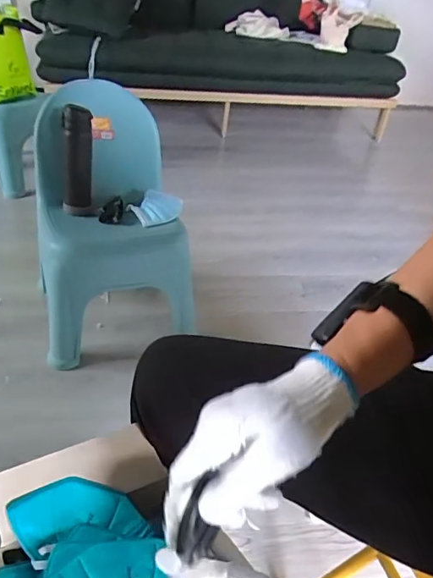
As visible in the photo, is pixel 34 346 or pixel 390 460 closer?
pixel 390 460

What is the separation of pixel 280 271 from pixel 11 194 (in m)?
1.175

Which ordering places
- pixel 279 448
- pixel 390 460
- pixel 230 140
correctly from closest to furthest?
pixel 279 448 → pixel 390 460 → pixel 230 140

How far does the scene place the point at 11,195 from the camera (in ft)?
6.589

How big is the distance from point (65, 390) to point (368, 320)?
0.884m

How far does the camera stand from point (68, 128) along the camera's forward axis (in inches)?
43.75

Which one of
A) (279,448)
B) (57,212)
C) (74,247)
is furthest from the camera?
(57,212)

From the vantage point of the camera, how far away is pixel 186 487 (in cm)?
31.2

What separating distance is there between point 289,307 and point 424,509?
3.702ft

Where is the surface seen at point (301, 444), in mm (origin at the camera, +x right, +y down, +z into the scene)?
(60, 109, 323)

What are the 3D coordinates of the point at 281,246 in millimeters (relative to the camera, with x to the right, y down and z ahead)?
(251, -159, 1902)

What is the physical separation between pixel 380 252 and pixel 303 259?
38.5cm

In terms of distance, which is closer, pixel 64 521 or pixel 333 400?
pixel 333 400

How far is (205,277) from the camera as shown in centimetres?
165.1

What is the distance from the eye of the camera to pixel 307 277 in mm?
1756

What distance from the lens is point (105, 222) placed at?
3.890 ft

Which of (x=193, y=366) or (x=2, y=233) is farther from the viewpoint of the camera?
(x=2, y=233)

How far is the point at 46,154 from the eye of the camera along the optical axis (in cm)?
118.7

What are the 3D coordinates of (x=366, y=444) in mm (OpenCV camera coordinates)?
(159, 165, 492)

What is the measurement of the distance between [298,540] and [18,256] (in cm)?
125.4

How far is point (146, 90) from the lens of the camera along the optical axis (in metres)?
2.731

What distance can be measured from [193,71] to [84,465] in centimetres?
244.6

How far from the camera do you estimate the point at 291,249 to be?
1903 millimetres
